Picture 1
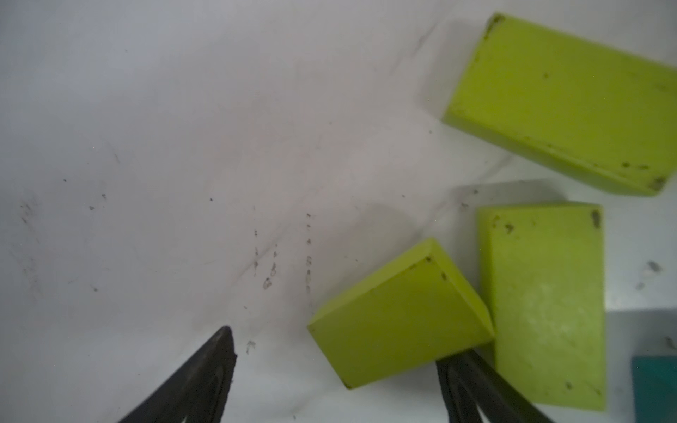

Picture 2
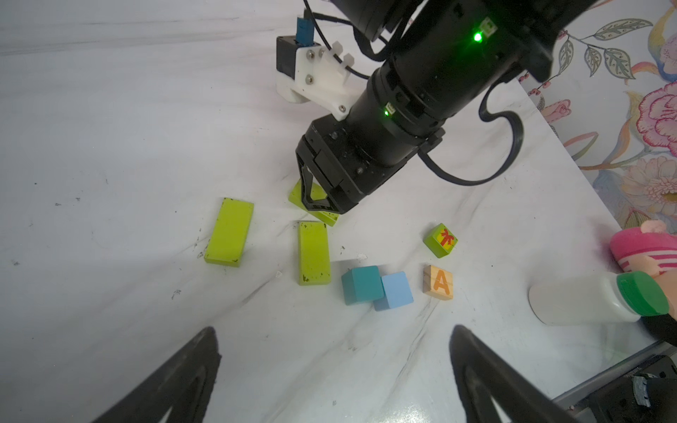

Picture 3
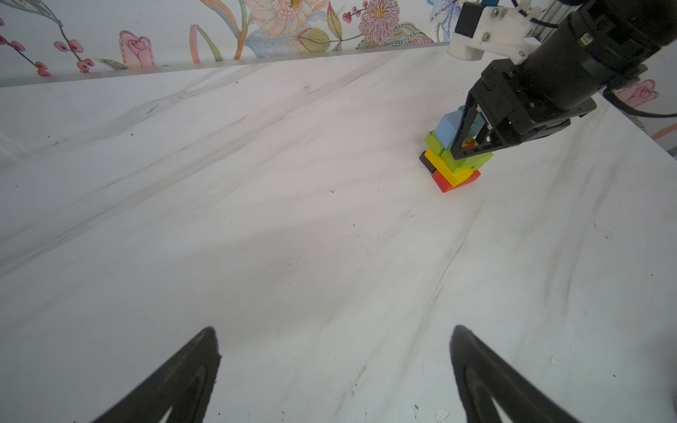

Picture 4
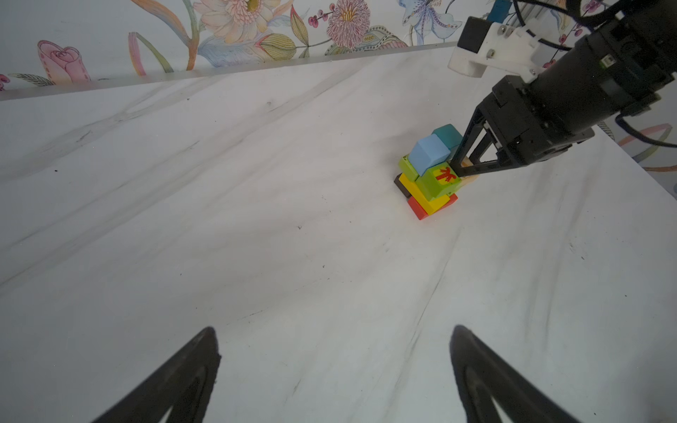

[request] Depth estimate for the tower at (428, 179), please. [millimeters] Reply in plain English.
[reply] The tower at (428, 179) sits 277 millimeters from the camera.
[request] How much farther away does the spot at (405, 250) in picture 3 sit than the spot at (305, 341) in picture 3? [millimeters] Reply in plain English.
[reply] The depth of the spot at (405, 250) in picture 3 exceeds that of the spot at (305, 341) in picture 3 by 55 millimeters.
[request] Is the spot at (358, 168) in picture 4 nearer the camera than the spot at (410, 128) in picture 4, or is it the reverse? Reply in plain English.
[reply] Between the spot at (358, 168) in picture 4 and the spot at (410, 128) in picture 4, the lens is nearest to the spot at (358, 168) in picture 4.
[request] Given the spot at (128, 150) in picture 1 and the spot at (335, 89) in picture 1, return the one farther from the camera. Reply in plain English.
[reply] Between the spot at (128, 150) in picture 1 and the spot at (335, 89) in picture 1, the more distant from the lens is the spot at (128, 150) in picture 1.
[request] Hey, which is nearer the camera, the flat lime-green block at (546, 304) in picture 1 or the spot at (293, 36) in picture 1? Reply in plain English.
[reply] Looking at the flat lime-green block at (546, 304) in picture 1 and the spot at (293, 36) in picture 1, what sits nearer the lens is the flat lime-green block at (546, 304) in picture 1.
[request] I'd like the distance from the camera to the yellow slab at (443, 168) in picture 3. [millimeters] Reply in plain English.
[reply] The estimated depth of the yellow slab at (443, 168) in picture 3 from the camera is 325 millimeters.
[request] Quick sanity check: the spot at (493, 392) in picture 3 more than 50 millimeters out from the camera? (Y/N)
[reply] Y
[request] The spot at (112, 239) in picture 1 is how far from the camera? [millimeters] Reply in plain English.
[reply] The spot at (112, 239) in picture 1 is at a depth of 144 millimeters.
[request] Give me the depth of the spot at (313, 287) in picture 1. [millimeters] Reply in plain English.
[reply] The spot at (313, 287) in picture 1 lies at roughly 109 millimeters from the camera.
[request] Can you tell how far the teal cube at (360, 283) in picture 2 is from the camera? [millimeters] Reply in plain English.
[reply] The range from the camera to the teal cube at (360, 283) in picture 2 is 229 millimeters.
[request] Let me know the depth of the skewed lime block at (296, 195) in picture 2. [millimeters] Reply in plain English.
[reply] The distance from the camera to the skewed lime block at (296, 195) in picture 2 is 268 millimeters.
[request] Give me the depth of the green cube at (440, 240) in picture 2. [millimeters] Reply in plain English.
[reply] The green cube at (440, 240) in picture 2 has a depth from the camera of 297 millimeters.
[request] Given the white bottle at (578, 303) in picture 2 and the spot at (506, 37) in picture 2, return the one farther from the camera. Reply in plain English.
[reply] Out of the white bottle at (578, 303) in picture 2 and the spot at (506, 37) in picture 2, the one further from the camera is the white bottle at (578, 303) in picture 2.
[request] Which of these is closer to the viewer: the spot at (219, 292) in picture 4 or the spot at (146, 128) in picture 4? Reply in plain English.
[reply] Of the spot at (219, 292) in picture 4 and the spot at (146, 128) in picture 4, the camera is closer to the spot at (219, 292) in picture 4.
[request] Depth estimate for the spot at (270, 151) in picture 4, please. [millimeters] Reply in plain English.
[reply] The depth of the spot at (270, 151) in picture 4 is 332 millimeters.
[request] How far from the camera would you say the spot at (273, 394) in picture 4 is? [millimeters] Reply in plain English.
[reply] The spot at (273, 394) in picture 4 sits 213 millimeters from the camera.
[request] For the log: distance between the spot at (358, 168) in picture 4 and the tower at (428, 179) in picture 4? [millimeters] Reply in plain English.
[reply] The distance separating the spot at (358, 168) in picture 4 and the tower at (428, 179) in picture 4 is roughly 100 millimeters.
